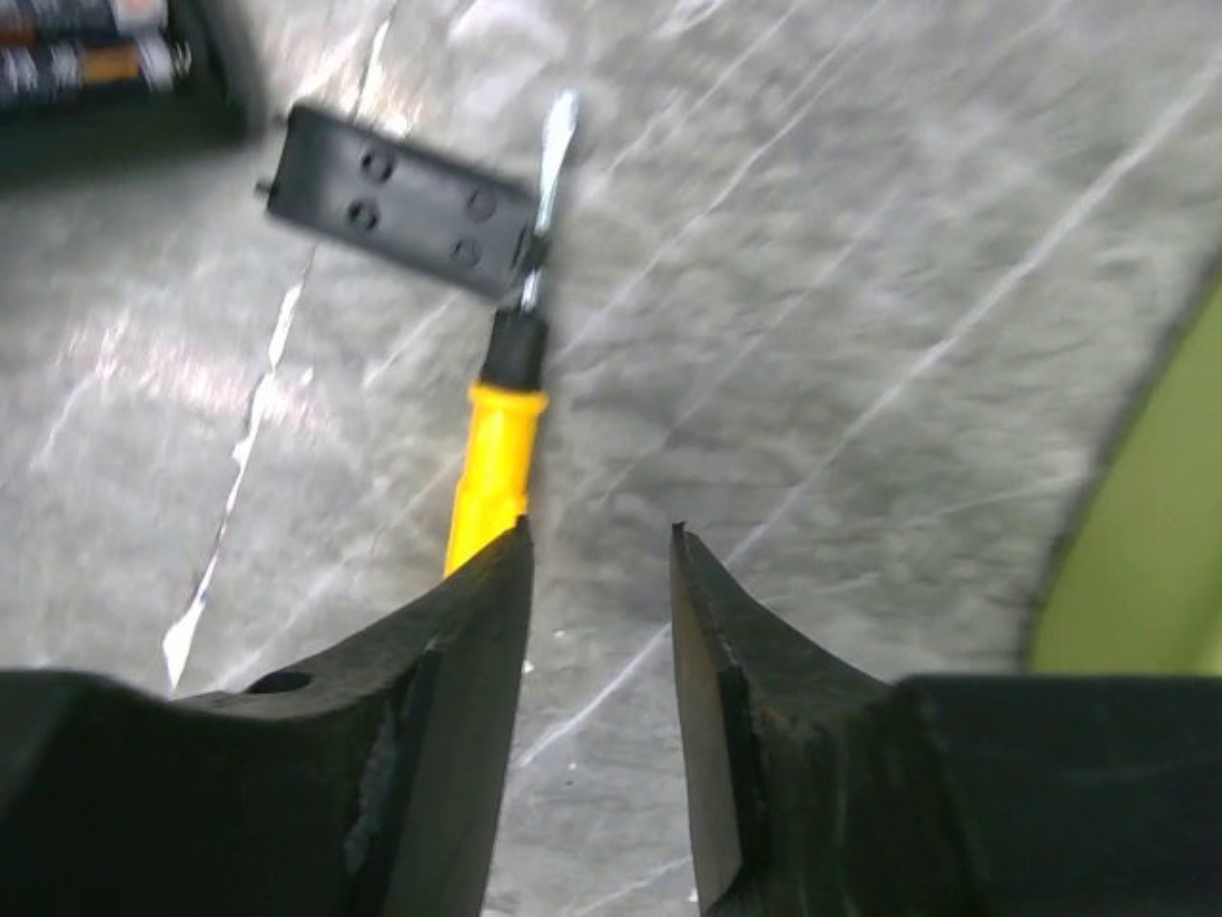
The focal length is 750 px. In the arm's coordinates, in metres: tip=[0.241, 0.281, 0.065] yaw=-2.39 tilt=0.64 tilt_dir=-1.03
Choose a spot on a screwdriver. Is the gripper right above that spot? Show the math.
Screwdriver: at (506, 392)
Going straight down, the gripper lands at: (575, 474)
Offset right in the picture ≈ -0.016 m
Offset up in the picture ≈ 0.025 m
Picture right, in the arm's axes = (cos(yaw), sin(yaw)) = (cos(-2.39), sin(-2.39)) = (-0.731, -0.683)
Picture up, in the arm's axes = (-sin(yaw), cos(yaw)) = (0.683, -0.731)
Move = offset right · picture right + offset up · picture up = -0.016 · (-0.731, -0.683) + 0.025 · (0.683, -0.731) = (0.029, -0.007) m
Goal = tip + move = (0.241, 0.281) + (0.029, -0.007) = (0.270, 0.274) m
Distance to move = √(0.029² + (-0.007)²) = 0.030 m
Lined up (within 0.02 m)? 0.030 ≥ 0.02, so no
